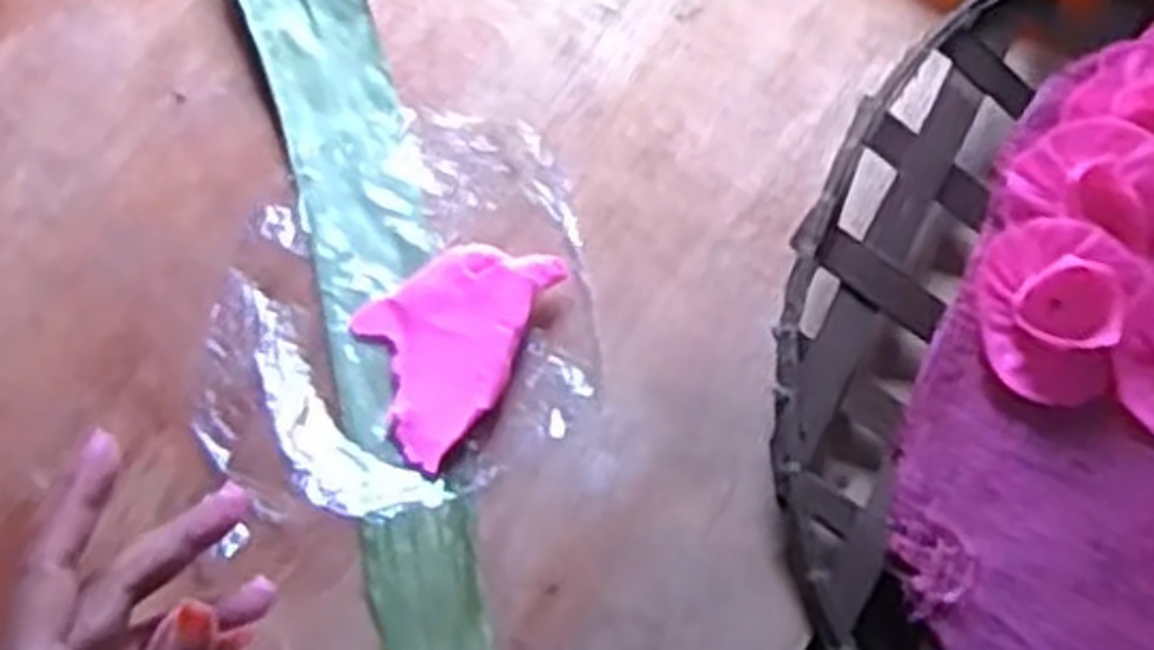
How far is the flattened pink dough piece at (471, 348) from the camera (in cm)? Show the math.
Endpoints: (554, 255), (391, 445)
Real size ≈ 10.0 cm
Size in pixels = √((554 - 391)² + (445 - 255)²) = 250 px
Focal length ≈ 1360 px
Distance = focal length × real size / size in pixels = 1360 × 10.0 / 250 = 54.4 cm
